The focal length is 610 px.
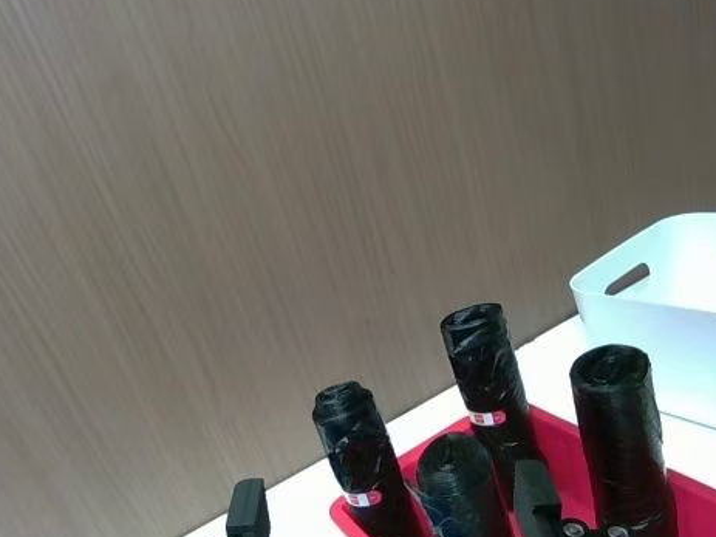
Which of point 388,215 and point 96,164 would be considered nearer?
point 96,164

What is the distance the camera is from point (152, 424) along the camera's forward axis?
1.753 feet

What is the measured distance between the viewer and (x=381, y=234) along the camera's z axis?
60.5 centimetres

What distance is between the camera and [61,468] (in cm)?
50.6

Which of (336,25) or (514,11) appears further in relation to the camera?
(514,11)

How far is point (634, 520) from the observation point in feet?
1.10

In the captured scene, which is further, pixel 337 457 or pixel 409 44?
pixel 409 44

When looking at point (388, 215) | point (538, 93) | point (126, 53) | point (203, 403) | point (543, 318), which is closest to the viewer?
point (126, 53)

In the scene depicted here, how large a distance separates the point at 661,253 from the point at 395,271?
0.27m

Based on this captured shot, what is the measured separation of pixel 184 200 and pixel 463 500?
35.2cm

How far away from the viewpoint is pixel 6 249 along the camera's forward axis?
1.535 ft

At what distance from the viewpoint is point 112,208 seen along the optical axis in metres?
0.50

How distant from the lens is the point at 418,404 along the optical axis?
0.66 m

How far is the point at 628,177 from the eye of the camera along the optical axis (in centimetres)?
73.2

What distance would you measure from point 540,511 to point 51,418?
0.46m

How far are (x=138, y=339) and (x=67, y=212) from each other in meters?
0.12

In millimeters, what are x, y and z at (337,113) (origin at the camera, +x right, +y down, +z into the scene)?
(-18, -142, 566)

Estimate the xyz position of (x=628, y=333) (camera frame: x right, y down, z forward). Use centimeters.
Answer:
(22.7, 5.4, 50.3)

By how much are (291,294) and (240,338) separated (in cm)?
6.2

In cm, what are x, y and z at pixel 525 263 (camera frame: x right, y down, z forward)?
(18.9, -0.5, 68.7)

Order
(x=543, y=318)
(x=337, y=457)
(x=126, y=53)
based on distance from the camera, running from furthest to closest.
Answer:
1. (x=543, y=318)
2. (x=126, y=53)
3. (x=337, y=457)

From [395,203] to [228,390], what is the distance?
0.24 m

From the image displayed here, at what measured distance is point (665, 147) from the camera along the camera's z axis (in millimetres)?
750
